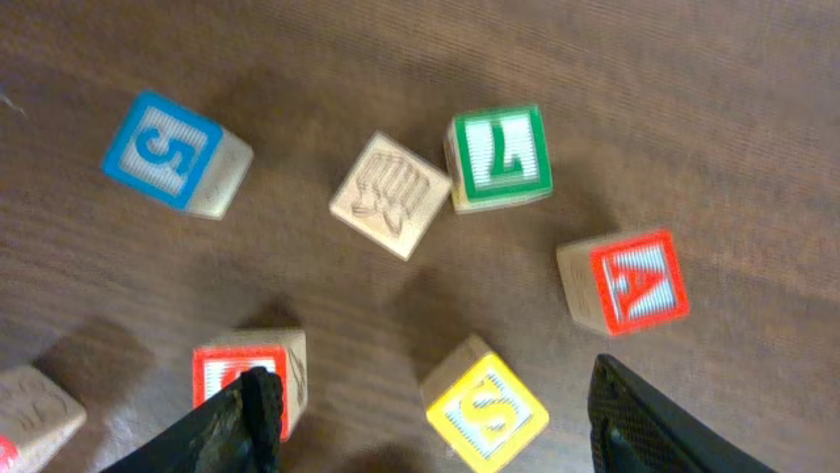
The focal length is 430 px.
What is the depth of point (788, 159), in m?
0.183
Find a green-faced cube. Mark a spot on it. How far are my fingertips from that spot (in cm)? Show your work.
Where the fingertips would meet: pixel (416, 388), depth ≈ 9.5 cm
Green-faced cube: pixel (496, 150), depth ≈ 14.4 cm
Ahead = object depth − fingertip depth = 14.4 − 9.5 = 4.9 cm
Right of the fingertips ≈ 2.7 cm
Down from the fingertips ≈ -6.3 cm
Distance = √(ahead² + right² + down²) = √(4.9² + 2.7² + (-6.3)²) = 8.4 cm
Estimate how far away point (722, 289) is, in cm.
17.9
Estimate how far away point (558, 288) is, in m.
0.175
